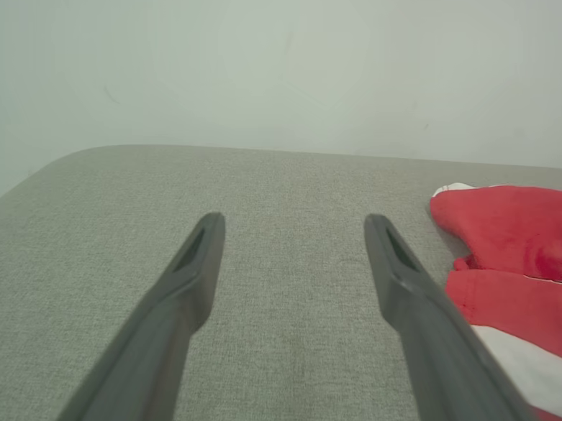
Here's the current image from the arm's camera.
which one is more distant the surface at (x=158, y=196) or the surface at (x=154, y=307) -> surface at (x=158, y=196)
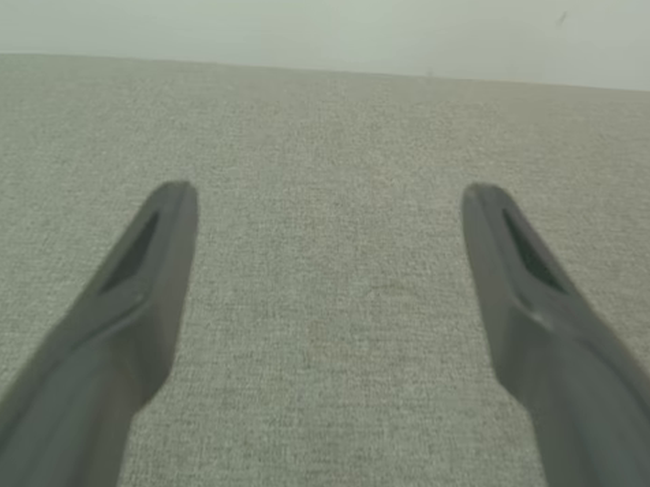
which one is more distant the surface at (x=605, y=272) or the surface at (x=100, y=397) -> surface at (x=605, y=272)
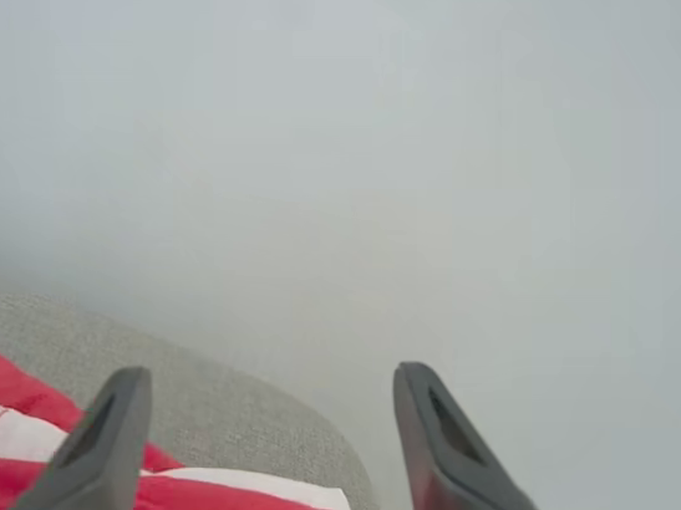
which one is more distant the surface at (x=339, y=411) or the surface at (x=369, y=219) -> surface at (x=339, y=411)
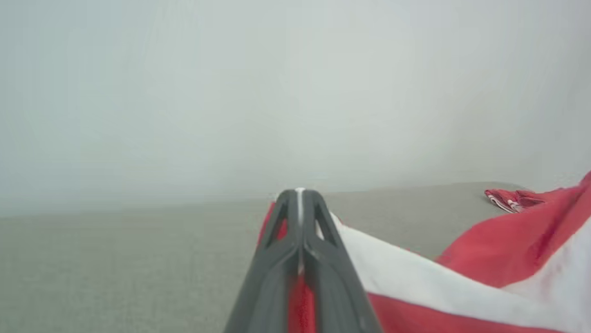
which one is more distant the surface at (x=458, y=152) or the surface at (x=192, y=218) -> surface at (x=458, y=152)
